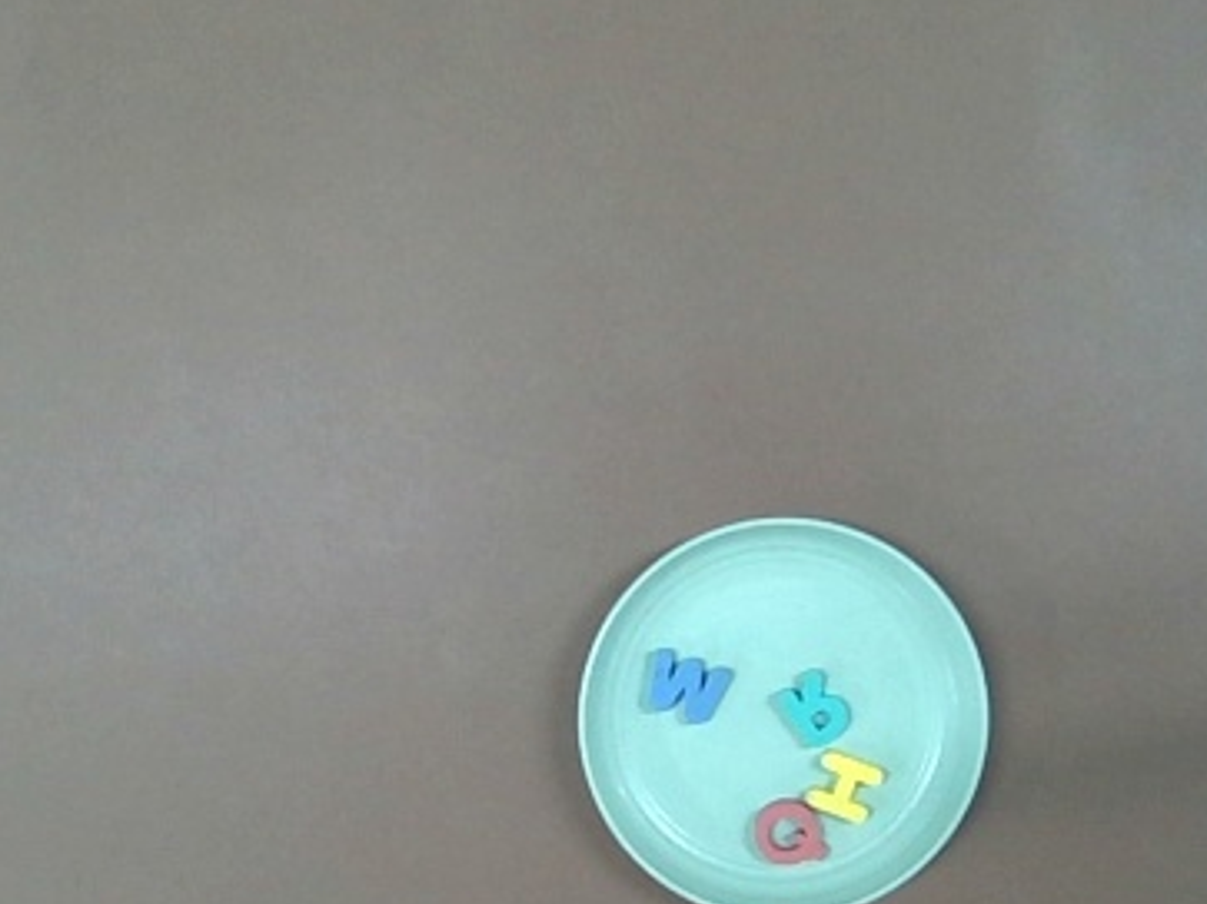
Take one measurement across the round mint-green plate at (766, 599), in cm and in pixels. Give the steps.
Actual size ~ 19.9 cm
Edge pixels: (580, 719), (989, 719)
Size in pixels = 989 - 580 = 409 px
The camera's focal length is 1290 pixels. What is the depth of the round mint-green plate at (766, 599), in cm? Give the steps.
Depth = focal length * actual size / size in pixels = 1290 * 19.9 / 409 = 62.8 cm
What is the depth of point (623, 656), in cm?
64.7
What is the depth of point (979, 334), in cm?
63.4
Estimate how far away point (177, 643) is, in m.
0.67
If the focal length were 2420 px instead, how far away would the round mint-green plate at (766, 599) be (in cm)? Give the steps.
Depth = focal length * actual size / size in pixels = 2420 * 19.9 / 409 = 117.7 cm
